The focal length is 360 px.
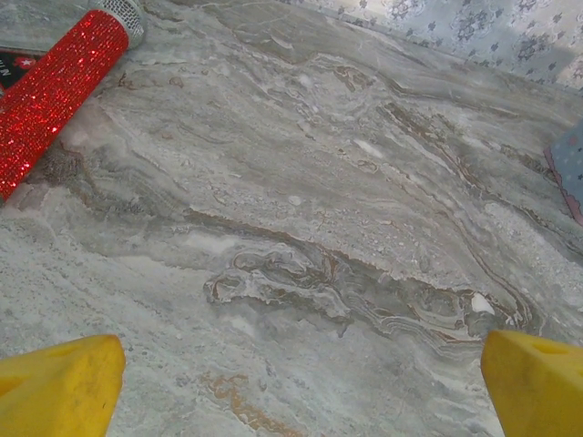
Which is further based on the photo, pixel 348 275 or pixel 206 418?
pixel 348 275

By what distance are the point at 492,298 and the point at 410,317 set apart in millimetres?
89

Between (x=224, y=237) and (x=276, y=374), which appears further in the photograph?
(x=224, y=237)

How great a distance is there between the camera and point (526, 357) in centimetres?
7.7

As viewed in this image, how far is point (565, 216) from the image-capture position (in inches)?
15.74

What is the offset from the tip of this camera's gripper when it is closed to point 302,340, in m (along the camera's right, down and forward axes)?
(0.003, 0.047, 0.147)

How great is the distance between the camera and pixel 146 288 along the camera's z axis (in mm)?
230

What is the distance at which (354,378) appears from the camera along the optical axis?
9.28 inches

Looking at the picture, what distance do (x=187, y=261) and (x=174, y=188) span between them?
0.064 meters

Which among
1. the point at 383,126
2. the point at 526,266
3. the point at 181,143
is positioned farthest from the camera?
the point at 383,126

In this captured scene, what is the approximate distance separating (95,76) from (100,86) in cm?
3.2

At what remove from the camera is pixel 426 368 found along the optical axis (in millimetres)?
254

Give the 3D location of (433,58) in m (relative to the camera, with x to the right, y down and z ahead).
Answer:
(0.202, -0.237, 0.523)

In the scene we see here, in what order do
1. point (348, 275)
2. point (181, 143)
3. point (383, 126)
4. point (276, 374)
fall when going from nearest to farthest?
point (276, 374) < point (348, 275) < point (181, 143) < point (383, 126)

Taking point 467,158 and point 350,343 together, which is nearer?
point 350,343

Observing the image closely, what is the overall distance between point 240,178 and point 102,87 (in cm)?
15.0

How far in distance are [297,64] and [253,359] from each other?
0.332 metres

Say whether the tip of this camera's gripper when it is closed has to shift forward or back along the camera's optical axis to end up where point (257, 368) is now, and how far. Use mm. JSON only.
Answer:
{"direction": "forward", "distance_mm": 129}

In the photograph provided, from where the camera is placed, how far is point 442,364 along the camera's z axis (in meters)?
0.258

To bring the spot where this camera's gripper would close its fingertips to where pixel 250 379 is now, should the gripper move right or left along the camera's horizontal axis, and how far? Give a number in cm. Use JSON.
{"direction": "left", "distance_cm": 2.9}

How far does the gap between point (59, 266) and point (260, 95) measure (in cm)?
24.1

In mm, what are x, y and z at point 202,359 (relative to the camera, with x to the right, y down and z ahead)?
(-57, 85, 216)

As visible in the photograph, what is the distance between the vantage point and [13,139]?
8.92 inches

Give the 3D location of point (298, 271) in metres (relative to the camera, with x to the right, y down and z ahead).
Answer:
(0.002, 0.039, 0.267)

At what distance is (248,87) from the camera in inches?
14.50

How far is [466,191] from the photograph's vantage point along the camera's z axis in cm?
37.4

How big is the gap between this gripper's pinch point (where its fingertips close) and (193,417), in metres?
0.143
